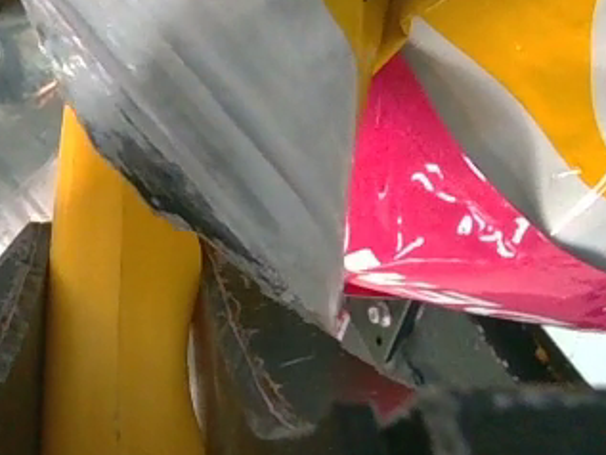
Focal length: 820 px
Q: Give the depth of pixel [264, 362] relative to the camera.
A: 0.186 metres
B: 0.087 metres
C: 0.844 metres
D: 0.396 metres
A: B
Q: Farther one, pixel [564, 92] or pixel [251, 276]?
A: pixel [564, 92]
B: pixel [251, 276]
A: A
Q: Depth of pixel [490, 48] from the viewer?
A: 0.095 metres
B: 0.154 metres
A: B
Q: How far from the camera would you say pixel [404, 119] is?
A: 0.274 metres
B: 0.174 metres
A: B
